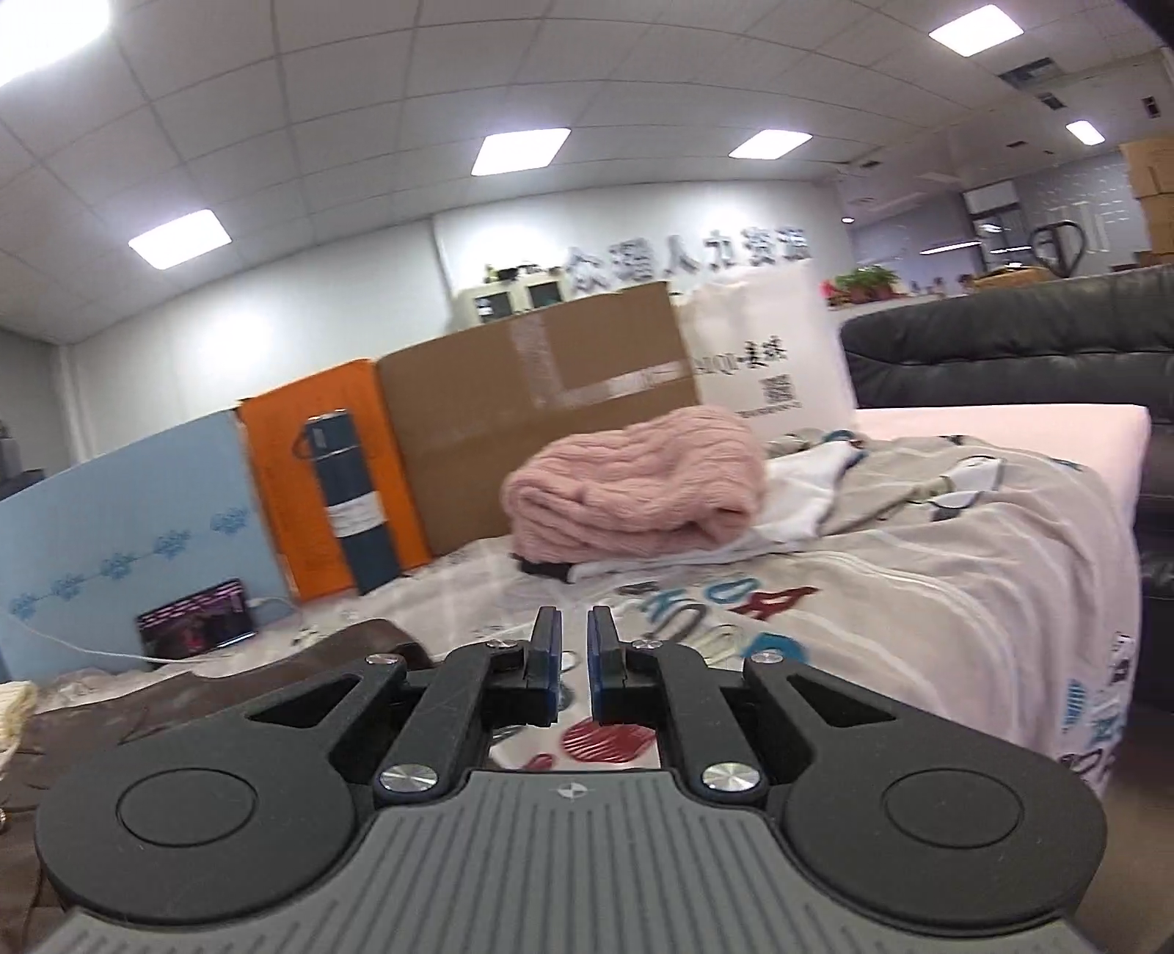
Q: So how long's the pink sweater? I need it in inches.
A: 8.7
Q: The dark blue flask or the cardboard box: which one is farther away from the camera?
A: cardboard box
